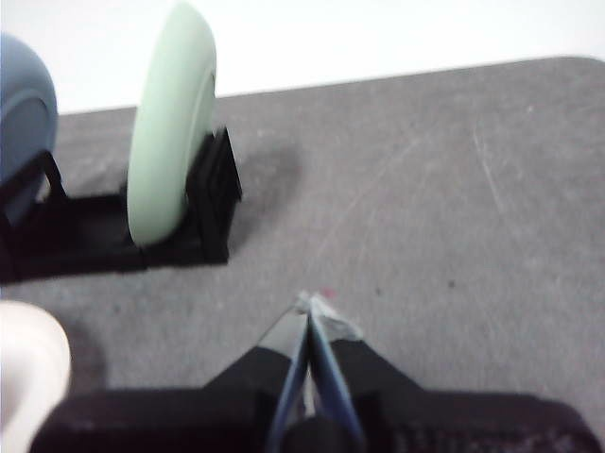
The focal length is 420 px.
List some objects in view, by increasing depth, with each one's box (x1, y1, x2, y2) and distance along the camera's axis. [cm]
- green plate: [127, 3, 216, 245]; 27.2 cm
- blue plate: [0, 33, 58, 225]; 35.9 cm

